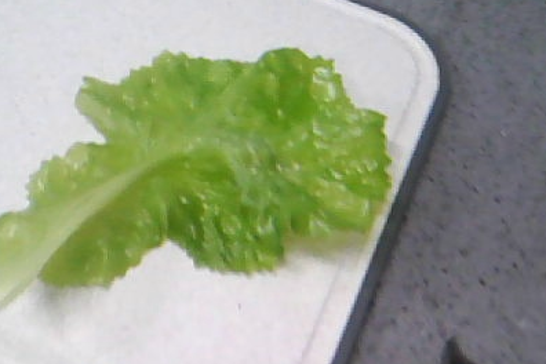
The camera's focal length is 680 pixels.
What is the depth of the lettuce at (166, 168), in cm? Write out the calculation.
Physical size ≈ 14.2 cm
Opposite edges: (28, 186), (386, 140)
Apparent size = √((386 - 28)² + (186 - 140)²) = 361 px
Distance from the camera = focal length · physical size / apparent size = 680 · 14.2 / 361 = 26.7 cm
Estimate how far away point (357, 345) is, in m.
0.263
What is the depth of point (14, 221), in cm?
24.3
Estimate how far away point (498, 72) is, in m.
0.347
